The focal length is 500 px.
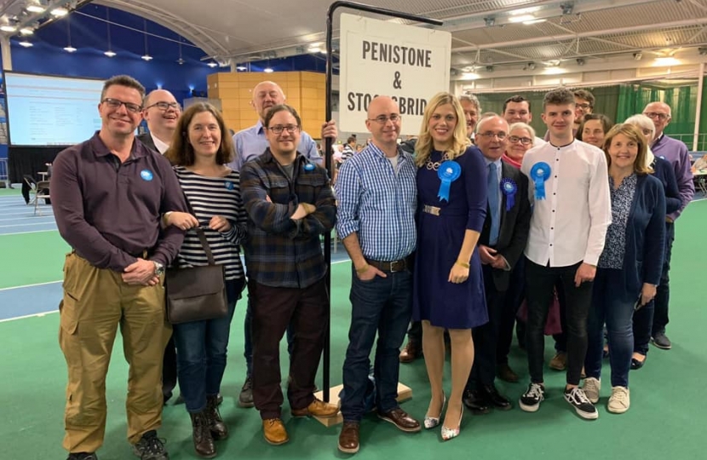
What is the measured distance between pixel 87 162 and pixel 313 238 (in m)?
1.03

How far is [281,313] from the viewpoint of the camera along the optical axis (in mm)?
2398

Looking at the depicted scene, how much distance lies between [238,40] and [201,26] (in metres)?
1.28

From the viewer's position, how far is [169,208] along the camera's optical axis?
2.21m

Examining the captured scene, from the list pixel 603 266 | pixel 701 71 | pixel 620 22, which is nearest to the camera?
pixel 603 266

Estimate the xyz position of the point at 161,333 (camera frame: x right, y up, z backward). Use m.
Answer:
(-0.86, -0.47, -2.23)

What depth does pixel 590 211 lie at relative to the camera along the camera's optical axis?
2604 millimetres

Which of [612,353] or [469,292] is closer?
[469,292]

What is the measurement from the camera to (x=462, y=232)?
7.67 ft

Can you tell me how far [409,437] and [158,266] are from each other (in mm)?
1476

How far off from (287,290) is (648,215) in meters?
2.03

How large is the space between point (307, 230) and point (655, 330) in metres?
3.04

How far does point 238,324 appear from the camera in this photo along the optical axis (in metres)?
4.16

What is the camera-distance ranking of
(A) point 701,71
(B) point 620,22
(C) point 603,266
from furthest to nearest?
(A) point 701,71, (B) point 620,22, (C) point 603,266

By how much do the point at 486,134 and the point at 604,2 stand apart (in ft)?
31.8

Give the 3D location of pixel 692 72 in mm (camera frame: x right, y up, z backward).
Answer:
(10696, 4965, -15695)

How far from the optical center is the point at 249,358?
297 centimetres

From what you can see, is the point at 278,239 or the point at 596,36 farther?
the point at 596,36

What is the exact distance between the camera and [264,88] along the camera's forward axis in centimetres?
300

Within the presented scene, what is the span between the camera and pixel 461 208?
2332 mm

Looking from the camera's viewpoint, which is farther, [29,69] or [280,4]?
[29,69]

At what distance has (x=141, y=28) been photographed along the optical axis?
59.3ft

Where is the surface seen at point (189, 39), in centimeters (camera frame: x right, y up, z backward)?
(-623, 724, -1889)
